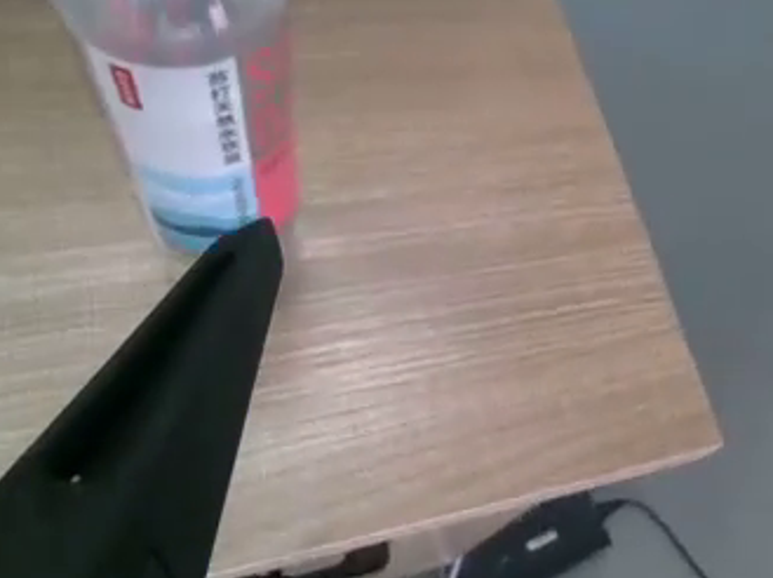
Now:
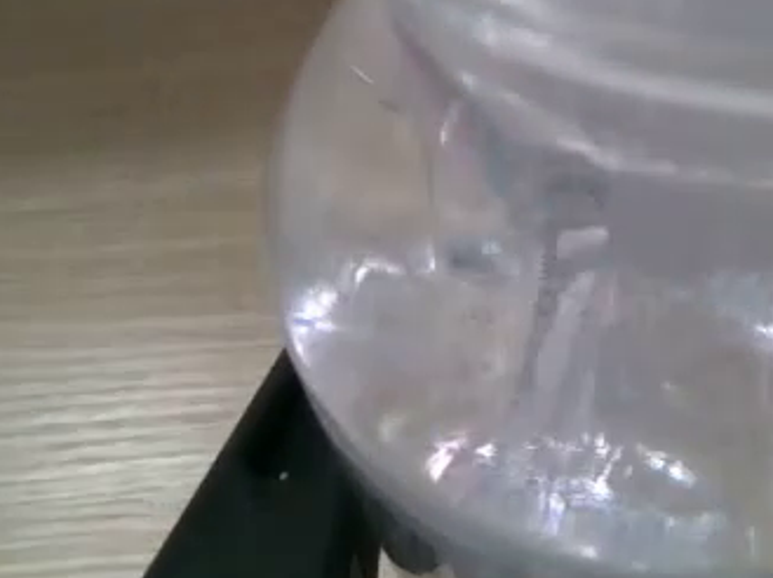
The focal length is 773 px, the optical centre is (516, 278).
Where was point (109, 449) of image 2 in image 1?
out of view
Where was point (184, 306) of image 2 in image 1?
out of view
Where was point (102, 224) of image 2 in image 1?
out of view
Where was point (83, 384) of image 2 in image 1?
out of view
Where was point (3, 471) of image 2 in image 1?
out of view
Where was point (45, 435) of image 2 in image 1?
out of view
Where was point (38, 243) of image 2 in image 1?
out of view
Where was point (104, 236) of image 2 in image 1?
out of view
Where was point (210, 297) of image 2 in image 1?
out of view
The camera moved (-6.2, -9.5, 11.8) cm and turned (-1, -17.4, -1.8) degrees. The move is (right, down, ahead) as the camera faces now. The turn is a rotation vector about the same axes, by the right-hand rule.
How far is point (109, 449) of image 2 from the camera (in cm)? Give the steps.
Match in image 1: out of view, so can't triangulate
Depth ≈ 25.7 cm
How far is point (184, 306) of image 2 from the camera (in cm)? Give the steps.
Match in image 1: out of view, so can't triangulate
Depth ≈ 27.6 cm
